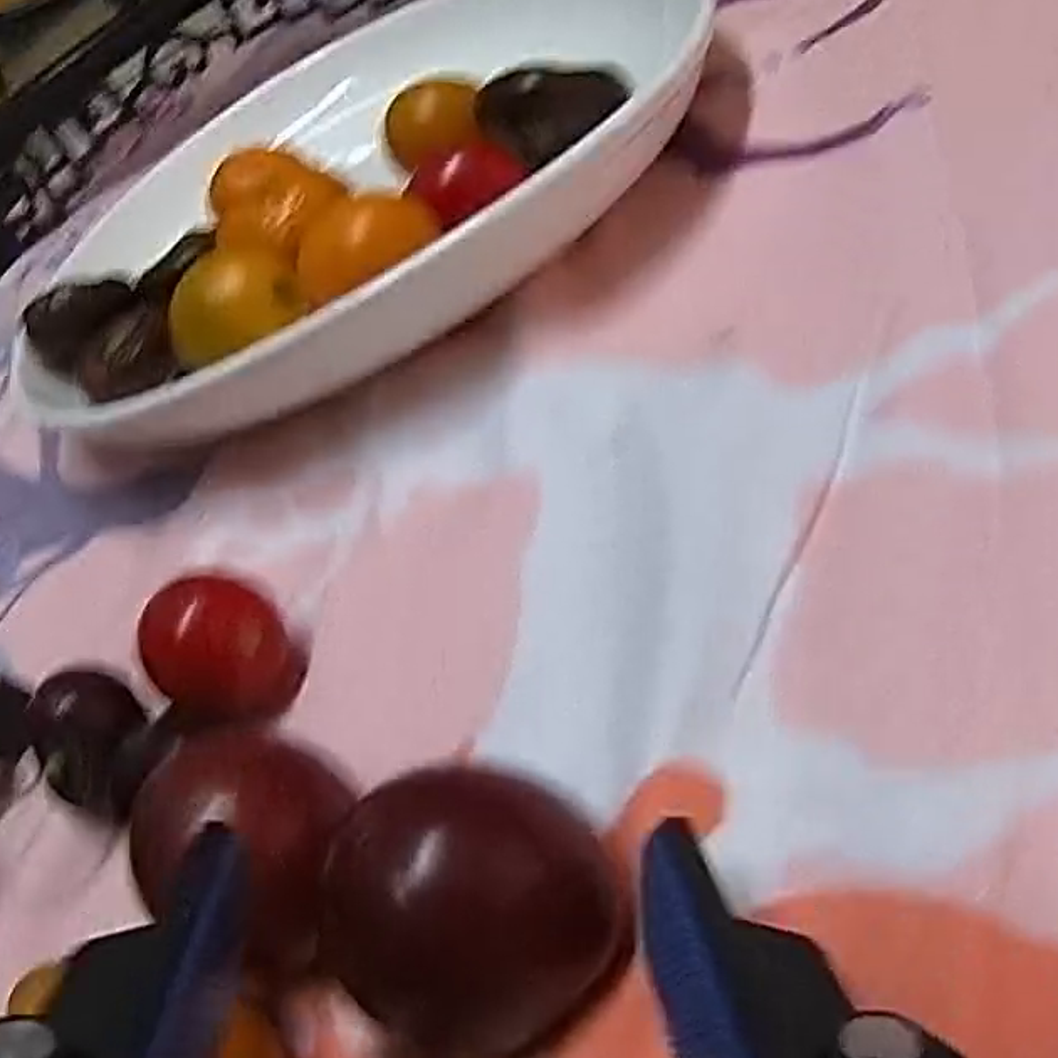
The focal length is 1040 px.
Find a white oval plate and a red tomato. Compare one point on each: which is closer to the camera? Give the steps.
White oval plate: pixel (637, 15), depth ≈ 30.3 cm
Red tomato: pixel (217, 645), depth ≈ 19.4 cm
Comparison: 19.4 < 30.3
Closer: red tomato
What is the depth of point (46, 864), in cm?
21.0
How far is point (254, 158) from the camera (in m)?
0.330
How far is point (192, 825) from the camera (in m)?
0.143
